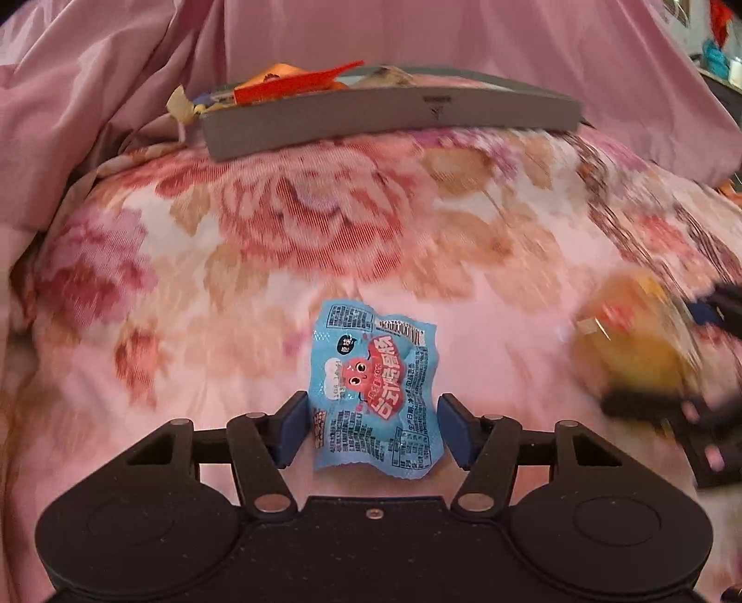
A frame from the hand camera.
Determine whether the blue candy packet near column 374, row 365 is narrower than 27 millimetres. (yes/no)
No.
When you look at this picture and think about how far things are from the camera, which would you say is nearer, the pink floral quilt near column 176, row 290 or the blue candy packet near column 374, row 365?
The blue candy packet.
